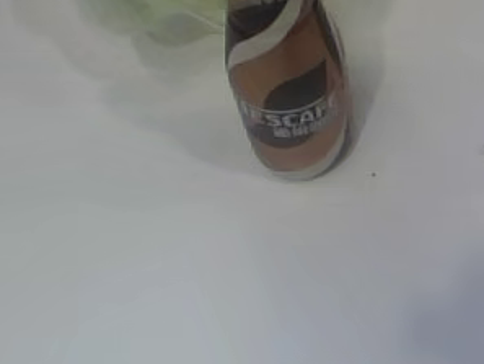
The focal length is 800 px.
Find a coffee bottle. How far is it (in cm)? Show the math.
Position in the image: (284, 57)
Endpoints: (226, 54), (338, 38)
Apparent size = √((338 − 226)² + (54 − 38)²) = 113 px
True size ≈ 5.2 cm
Depth = focal length × true size ÷ apparent size = 800 × 5.2 ÷ 113 = 36.8 cm
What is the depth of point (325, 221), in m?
0.43
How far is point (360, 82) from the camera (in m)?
0.46
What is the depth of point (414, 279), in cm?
40.9
